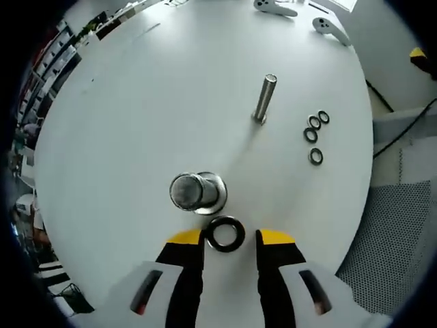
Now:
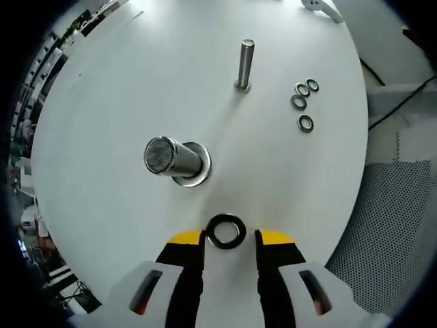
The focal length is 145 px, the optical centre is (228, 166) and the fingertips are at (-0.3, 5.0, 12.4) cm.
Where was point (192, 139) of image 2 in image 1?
[208, 168]
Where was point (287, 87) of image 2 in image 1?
[300, 119]
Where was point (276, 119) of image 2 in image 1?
[288, 152]
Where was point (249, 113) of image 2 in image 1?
[264, 144]
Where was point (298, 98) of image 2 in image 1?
[310, 130]
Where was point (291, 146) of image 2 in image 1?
[301, 178]
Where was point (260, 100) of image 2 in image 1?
[275, 132]
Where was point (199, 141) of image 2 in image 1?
[215, 171]
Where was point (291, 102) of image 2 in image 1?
[303, 134]
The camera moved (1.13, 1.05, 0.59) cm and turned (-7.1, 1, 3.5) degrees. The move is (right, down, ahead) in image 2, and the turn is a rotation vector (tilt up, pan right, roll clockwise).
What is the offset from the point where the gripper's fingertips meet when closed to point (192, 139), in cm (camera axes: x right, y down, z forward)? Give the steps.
Match in image 1: (208, 168)
Lens distortion: too large to triangulate
Depth by eye ≈ 13.1 cm
Right of the camera ≈ -3.4 cm
Down from the camera ≈ -2.6 cm
From the fingertips = (right, down, depth) − fingertips = (-3.4, -2.6, 13.1) − (-0.3, 5.0, 12.4) = (-3.1, -7.6, 0.7) cm
Between the fingers? no
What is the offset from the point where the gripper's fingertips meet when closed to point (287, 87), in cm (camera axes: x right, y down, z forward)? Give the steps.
Match in image 1: (300, 119)
Lens distortion: too large to triangulate
Depth by eye ≈ 13.5 cm
Right of the camera ≈ 6.6 cm
Down from the camera ≈ -8.8 cm
From the fingertips = (right, down, depth) − fingertips = (6.6, -8.8, 13.5) − (-0.3, 5.0, 12.4) = (6.9, -13.8, 1.1) cm
Between the fingers? no
